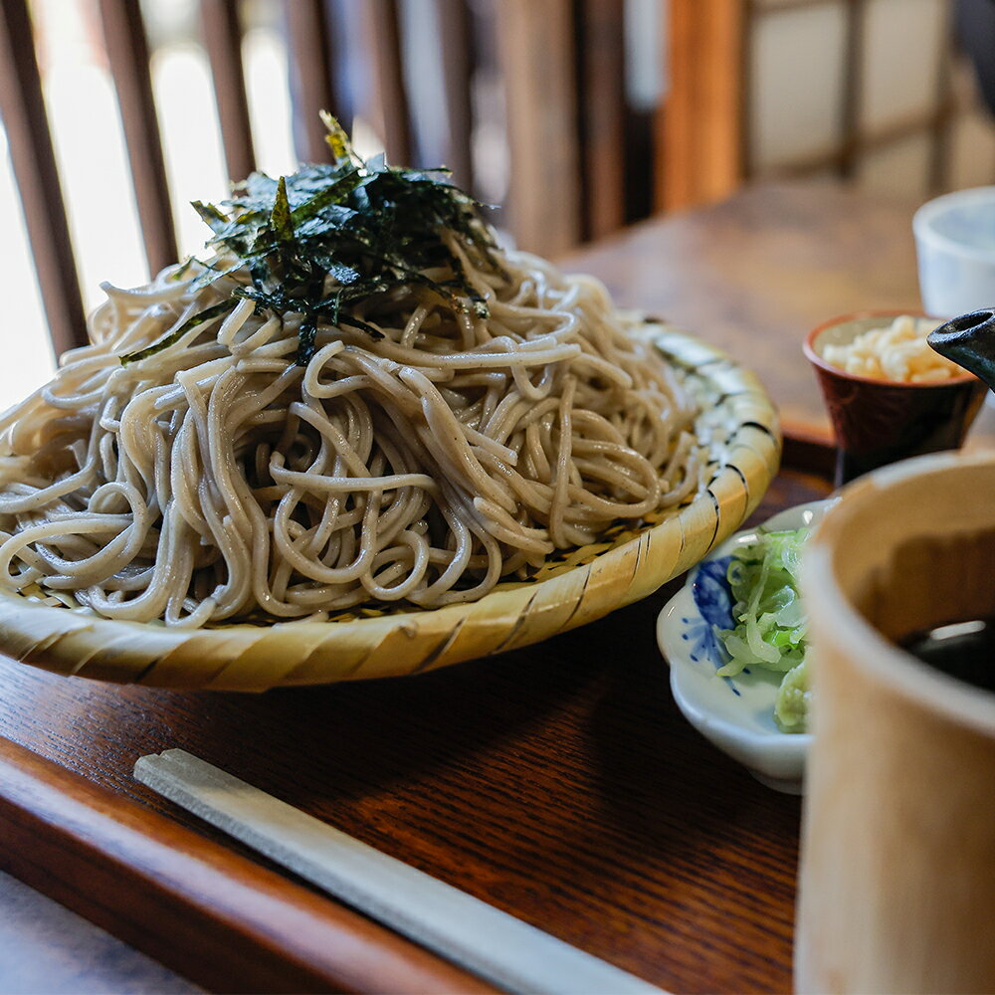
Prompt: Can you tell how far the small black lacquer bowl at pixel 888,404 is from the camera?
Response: around 632 millimetres

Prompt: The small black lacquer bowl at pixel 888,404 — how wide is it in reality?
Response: around 75 millimetres

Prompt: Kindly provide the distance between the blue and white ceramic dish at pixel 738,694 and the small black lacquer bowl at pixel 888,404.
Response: around 154 millimetres

